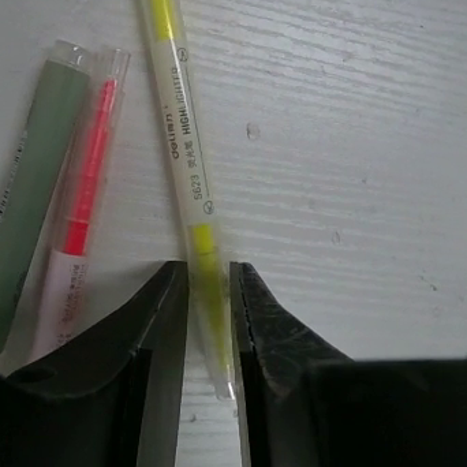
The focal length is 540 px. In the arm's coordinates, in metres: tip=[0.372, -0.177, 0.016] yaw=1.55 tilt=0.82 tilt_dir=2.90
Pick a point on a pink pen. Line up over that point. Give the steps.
Pink pen: pixel (85, 165)
Where the gripper would land: (205, 270)
Offset right in the image ~ -0.032 m
Offset up in the image ~ 0.029 m
Image right, in the arm's axes = (cos(yaw), sin(yaw)) = (cos(1.55), sin(1.55)) = (0.021, 1.000)
Image up, in the arm's axes = (-sin(yaw), cos(yaw)) = (-1.000, 0.021)
Move = offset right * image right + offset up * image up = -0.032 * (0.021, 1.000) + 0.029 * (-1.000, 0.021) = (-0.030, -0.031) m
New position = tip + move = (0.372, -0.177) + (-0.030, -0.031) = (0.342, -0.208) m
Length of the move = sqrt((-0.030)**2 + (-0.031)**2) = 0.043 m
Lined up before the move (within 0.02 m)? 0.043 >= 0.02, so no
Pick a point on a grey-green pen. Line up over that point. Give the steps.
Grey-green pen: pixel (62, 90)
Where the gripper would land: (205, 270)
Offset right in the image ~ -0.037 m
Offset up in the image ~ 0.049 m
Image right, in the arm's axes = (cos(yaw), sin(yaw)) = (cos(1.55), sin(1.55)) = (0.021, 1.000)
Image up, in the arm's axes = (-sin(yaw), cos(yaw)) = (-1.000, 0.021)
Move = offset right * image right + offset up * image up = -0.037 * (0.021, 1.000) + 0.049 * (-1.000, 0.021) = (-0.050, -0.036) m
New position = tip + move = (0.372, -0.177) + (-0.050, -0.036) = (0.322, -0.213) m
Length of the move = sqrt((-0.050)**2 + (-0.036)**2) = 0.062 m
Lined up before the move (within 0.02 m)? 0.062 >= 0.02, so no
